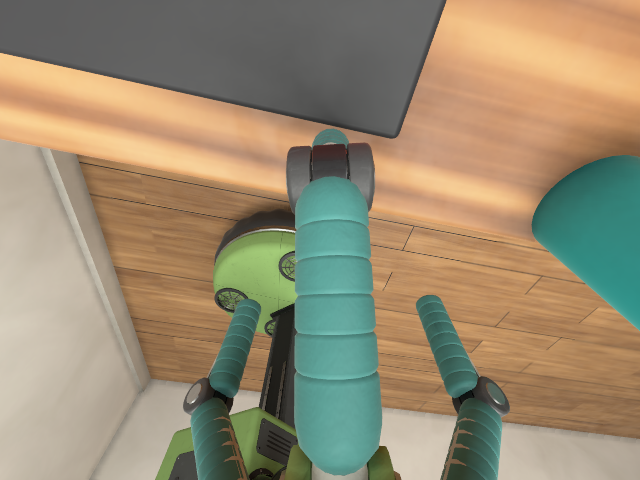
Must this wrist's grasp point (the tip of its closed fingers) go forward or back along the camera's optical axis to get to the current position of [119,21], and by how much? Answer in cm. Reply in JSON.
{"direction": "back", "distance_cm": 4.3}

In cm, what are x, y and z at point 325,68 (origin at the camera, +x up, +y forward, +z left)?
(6.2, 9.5, -0.2)

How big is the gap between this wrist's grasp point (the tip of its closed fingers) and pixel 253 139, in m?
0.105

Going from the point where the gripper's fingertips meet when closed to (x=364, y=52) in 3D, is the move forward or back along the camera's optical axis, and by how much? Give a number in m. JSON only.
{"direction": "back", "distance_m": 0.040}

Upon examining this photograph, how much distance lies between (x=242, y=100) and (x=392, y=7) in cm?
6.0

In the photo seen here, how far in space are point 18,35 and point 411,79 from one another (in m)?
0.140

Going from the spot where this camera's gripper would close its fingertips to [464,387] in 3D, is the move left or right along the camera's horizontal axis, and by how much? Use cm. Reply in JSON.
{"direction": "right", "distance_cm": 4.9}

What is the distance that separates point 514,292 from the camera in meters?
1.296

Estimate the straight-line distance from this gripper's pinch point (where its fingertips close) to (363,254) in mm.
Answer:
89

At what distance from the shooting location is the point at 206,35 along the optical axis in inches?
3.55

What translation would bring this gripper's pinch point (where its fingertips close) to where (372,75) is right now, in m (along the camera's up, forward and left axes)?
(0.072, -0.037, -0.011)

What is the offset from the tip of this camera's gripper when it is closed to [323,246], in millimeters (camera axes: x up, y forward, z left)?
(11, -90, 7)

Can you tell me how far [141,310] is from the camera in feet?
4.758

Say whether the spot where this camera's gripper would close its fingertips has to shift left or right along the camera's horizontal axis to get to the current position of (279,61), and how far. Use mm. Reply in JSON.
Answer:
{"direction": "left", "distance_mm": 22}

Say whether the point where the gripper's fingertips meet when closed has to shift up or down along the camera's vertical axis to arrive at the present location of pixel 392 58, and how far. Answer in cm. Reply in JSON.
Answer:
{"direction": "up", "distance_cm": 7.6}

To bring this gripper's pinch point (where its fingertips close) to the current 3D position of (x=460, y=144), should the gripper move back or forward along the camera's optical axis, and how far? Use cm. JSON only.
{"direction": "forward", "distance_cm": 4.3}

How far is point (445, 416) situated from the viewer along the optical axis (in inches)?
81.45

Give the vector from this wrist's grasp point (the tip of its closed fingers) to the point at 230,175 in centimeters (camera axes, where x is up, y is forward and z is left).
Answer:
(5.9, 5.9, 7.3)

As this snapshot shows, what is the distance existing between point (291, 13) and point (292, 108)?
1.12 inches

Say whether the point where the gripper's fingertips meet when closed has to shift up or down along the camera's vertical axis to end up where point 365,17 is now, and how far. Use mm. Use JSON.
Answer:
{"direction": "up", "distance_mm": 85}
